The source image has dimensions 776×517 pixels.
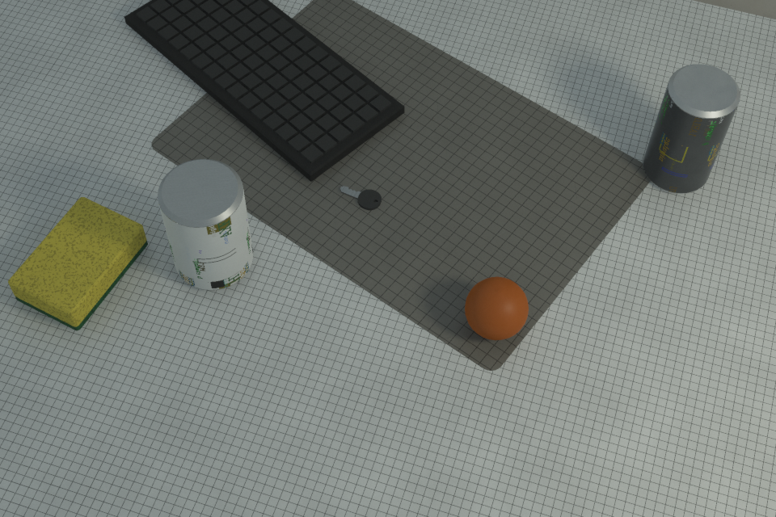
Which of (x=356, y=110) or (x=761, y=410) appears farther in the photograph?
(x=356, y=110)

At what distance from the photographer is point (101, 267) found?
1.030 metres

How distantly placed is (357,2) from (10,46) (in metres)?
0.379

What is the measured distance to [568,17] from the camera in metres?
1.258

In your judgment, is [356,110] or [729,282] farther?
[356,110]

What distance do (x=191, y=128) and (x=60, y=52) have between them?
0.182m

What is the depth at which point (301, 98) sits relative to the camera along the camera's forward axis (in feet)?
3.816

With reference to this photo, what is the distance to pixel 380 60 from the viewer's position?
1.217 metres

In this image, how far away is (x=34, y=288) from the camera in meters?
1.017

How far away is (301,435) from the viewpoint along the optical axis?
3.200ft

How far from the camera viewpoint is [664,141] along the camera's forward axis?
3.529 ft

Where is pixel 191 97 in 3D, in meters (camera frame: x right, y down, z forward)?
(-0.205, -0.168, 1.186)

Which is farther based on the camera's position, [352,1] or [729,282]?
[352,1]

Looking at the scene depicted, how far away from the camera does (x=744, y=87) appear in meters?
1.204

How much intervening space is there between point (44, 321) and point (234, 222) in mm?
206

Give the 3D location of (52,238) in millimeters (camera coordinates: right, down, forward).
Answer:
(-309, -18, 1047)

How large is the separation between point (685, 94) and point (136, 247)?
526 millimetres
